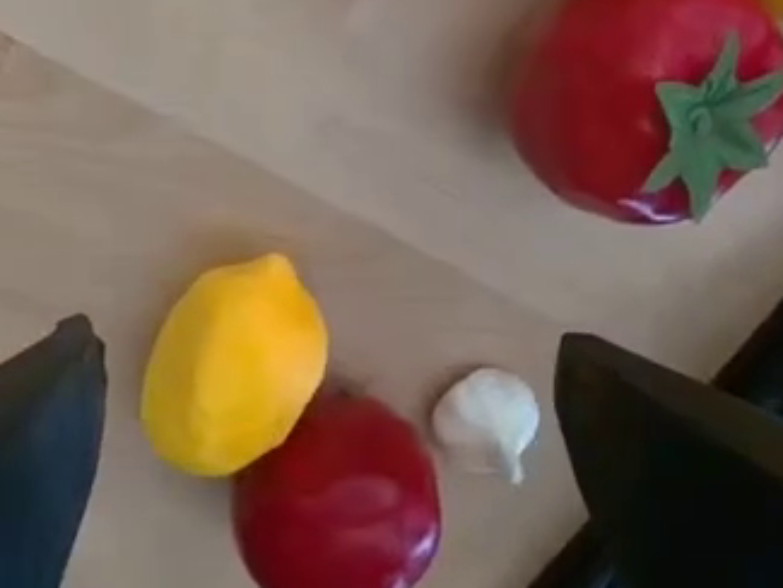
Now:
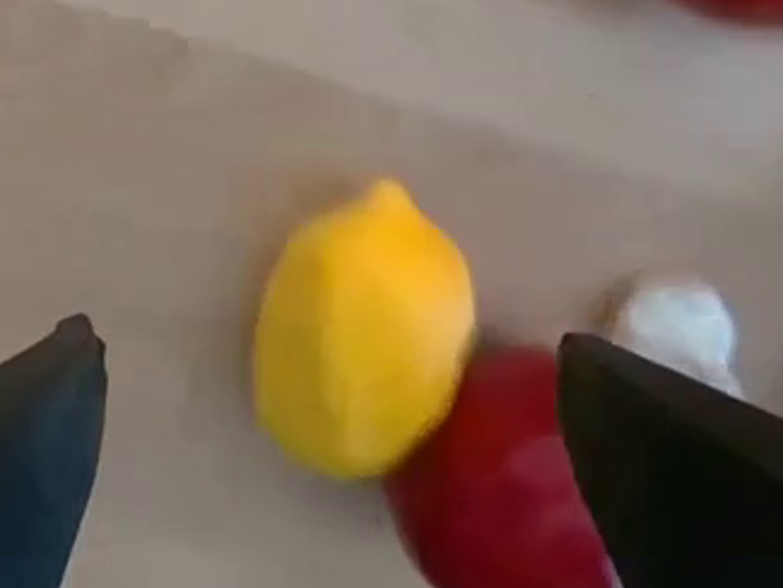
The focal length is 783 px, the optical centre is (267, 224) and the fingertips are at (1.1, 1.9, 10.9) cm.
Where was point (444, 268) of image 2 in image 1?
[307, 333]
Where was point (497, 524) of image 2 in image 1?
[310, 537]
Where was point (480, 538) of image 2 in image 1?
[294, 547]
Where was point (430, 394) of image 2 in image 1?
[274, 427]
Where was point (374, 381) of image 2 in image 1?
[232, 409]
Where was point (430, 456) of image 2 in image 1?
[266, 476]
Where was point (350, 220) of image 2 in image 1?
[243, 278]
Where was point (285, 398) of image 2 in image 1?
[162, 408]
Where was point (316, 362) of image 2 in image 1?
[191, 384]
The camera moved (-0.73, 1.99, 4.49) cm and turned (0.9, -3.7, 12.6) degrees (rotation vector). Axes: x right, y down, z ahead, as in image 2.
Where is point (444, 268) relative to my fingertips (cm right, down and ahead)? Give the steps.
In image 1: (307, 333)
Lens distortion: small
With the camera's turn undone = (307, 333) rotated by (-0.9, 3.7, -12.6) degrees = (382, 329)
Parallax in x = 382 - 444 = -62 px
Pixels from centre = 382 - 267 = 115 px
Depth = (focal length * move right - pixels from centre * move ahead) / parallax = (783 * (-0.73) - 115 * 4.49) / (-62) = (-571.59 - 516.35) / (-62) = -1087.94 / (-62) = 17.5 cm
Right of the camera = (x - centre x) * depth / focal length = (444 - 267) * 17.5 / 783 = 4.0 cm
Down from the camera = (y - centre y) * depth / focal length = (268 - 224) * 17.5 / 783 = 1.0 cm
Offset = (right, down, depth) - fingertips = (4.0, 1.0, 17.5) - (1.1, 1.9, 10.9) = (2.9, -0.9, 6.6) cm
Is that point where the fingertips would close? no
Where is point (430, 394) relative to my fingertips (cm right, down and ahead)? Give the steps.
In image 1: (274, 427)
Lens distortion: small
With the camera's turn undone = (274, 427) rotated by (-0.9, 3.7, -12.6) degrees = (370, 429)
Parallax in x = 370 - 430 = -60 px
Pixels from centre = 370 - 267 = 103 px
Depth = (focal length * move right - pixels from centre * move ahead) / parallax = (783 * (-0.73) - 103 * 4.49) / (-60) = (-571.59 - 462.47) / (-60) = -1034.06 / (-60) = 17.2 cm
Right of the camera = (x - centre x) * depth / focal length = (430 - 267) * 17.2 / 783 = 3.6 cm
Down from the camera = (y - centre y) * depth / focal length = (394 - 224) * 17.2 / 783 = 3.7 cm
Offset = (right, down, depth) - fingertips = (3.6, 3.7, 17.2) - (1.1, 1.9, 10.9) = (2.5, 1.8, 6.3) cm
Is that point where the fingertips would close? no
